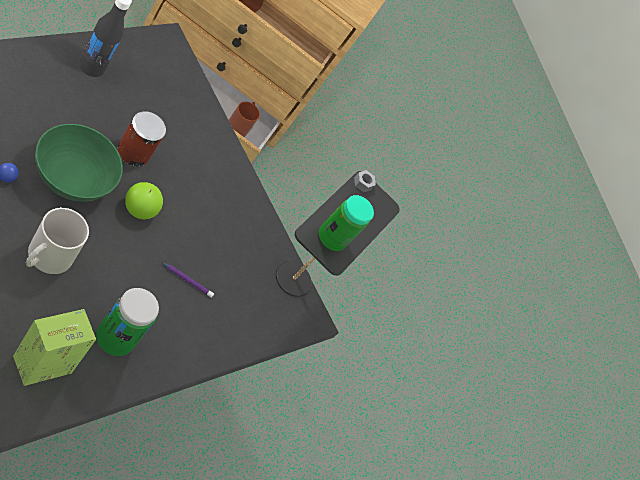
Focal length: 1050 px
1. Which is the closer of the two, point (447, 335) or the jar at (346, 223)?
jar at (346, 223)
2. Has point (397, 9) got more than 500 cm of space between it and the camera?
No
3. How far from the camera would you say the can at (141, 138) is? Answer in centimeters. A rough figure will do. Just the number.
219
4. how far away is point (614, 229) from the camera in this shot
Answer in centimeters. A rough figure will do. Just the number.
395
5. Please tell me the depth of the box at (54, 346) as seen from the camera. Answer in centimeters. A rough figure will do. Just the number.
181
6. How far is point (27, 259) from me, looking through this camera? Answer in centimeters. A rough figure will do. Just the number.
198
7. Give me the depth of point (117, 305). Answer in centimeters. A rough figure will do. Just the number.
194
